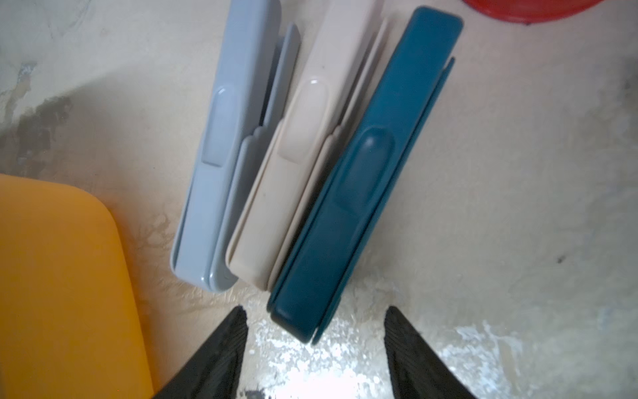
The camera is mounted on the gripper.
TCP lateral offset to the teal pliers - right by 20mm
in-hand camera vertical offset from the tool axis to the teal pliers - up by 53mm
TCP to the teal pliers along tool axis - 22mm
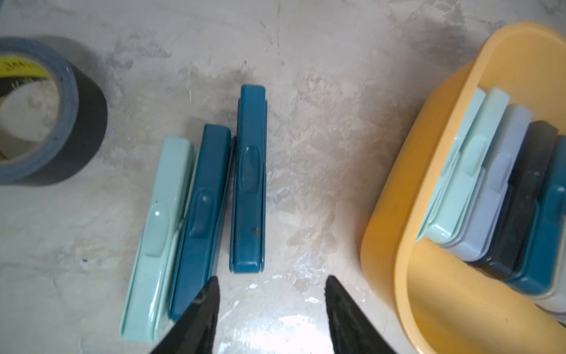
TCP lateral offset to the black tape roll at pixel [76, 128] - left by 152mm
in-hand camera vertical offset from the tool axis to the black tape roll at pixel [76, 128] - up by 49mm
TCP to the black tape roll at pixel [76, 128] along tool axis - 85mm
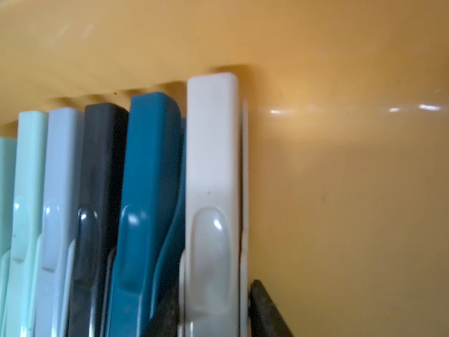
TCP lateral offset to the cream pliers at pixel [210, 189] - left by 3mm
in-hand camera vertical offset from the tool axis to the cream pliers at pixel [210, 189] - up by 50mm
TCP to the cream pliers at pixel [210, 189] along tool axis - 6mm
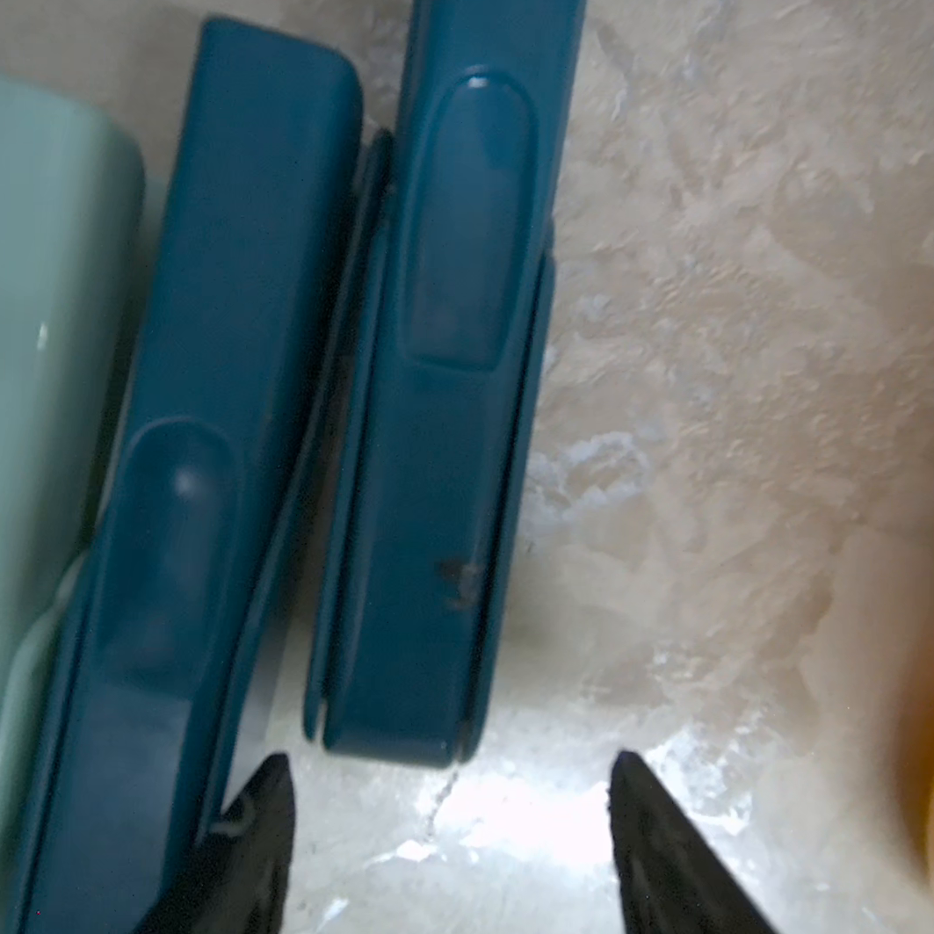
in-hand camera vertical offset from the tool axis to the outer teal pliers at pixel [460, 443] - up by 53mm
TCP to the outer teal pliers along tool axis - 8mm
